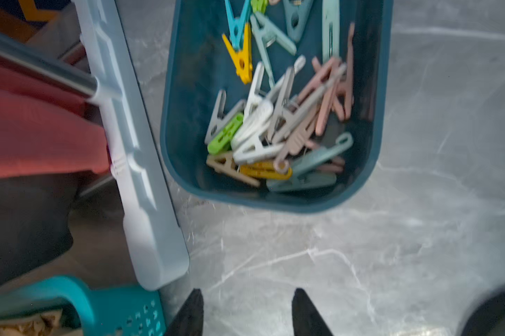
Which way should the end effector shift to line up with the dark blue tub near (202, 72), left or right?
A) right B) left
B
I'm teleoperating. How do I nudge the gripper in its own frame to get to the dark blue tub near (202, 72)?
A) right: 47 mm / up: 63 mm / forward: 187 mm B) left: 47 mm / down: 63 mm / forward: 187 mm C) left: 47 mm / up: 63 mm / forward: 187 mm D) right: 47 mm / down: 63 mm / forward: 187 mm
C
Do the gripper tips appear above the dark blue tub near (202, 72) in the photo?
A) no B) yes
A
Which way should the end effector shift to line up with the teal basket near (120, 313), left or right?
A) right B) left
B
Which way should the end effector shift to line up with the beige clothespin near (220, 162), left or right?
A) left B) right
A
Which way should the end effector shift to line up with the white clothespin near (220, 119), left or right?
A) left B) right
A
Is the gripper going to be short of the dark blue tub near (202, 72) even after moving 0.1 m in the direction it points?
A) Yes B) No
A
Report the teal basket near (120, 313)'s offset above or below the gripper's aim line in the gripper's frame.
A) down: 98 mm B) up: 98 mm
A
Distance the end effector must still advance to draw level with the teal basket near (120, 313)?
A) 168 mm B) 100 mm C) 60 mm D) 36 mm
C
